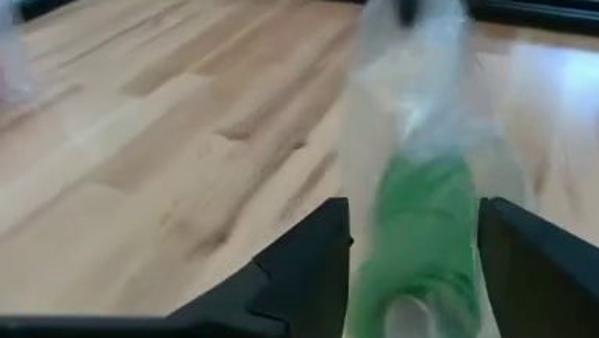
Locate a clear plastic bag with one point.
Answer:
(437, 82)

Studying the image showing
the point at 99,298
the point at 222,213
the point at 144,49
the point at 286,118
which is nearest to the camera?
the point at 99,298

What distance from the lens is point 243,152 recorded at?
406 mm

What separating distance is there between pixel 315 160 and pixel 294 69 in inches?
5.92

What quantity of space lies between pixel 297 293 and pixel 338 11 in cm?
59.2

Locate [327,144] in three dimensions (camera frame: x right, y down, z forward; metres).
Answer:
(0.023, -0.020, 0.403)

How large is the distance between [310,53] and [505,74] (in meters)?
0.20

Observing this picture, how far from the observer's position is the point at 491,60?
1.609ft

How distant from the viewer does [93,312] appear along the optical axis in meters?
0.30

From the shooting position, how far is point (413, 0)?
13.9 cm

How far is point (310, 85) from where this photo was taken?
18.87 inches

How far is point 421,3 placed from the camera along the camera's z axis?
0.14 metres

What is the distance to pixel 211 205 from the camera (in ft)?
1.19

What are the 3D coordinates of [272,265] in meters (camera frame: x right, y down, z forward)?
(-0.004, 0.014, 0.075)

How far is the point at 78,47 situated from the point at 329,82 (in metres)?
0.30

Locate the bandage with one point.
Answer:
(416, 257)

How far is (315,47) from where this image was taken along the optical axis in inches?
21.35

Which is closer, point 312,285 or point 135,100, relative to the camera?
point 312,285

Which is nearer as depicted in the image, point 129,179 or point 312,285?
point 312,285
